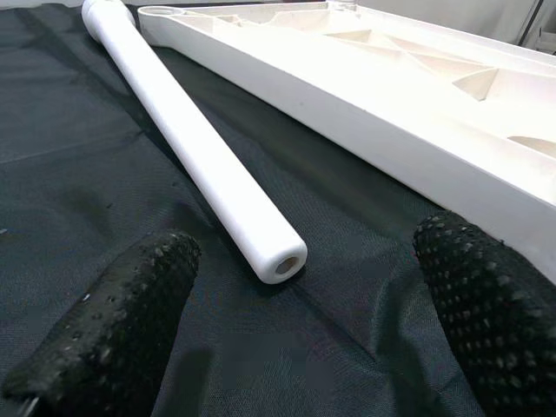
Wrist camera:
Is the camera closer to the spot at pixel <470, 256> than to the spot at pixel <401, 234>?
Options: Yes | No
Yes
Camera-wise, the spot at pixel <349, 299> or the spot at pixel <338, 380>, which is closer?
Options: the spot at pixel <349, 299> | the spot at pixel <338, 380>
the spot at pixel <338, 380>
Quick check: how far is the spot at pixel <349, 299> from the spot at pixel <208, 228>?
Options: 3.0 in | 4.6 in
3.0 in
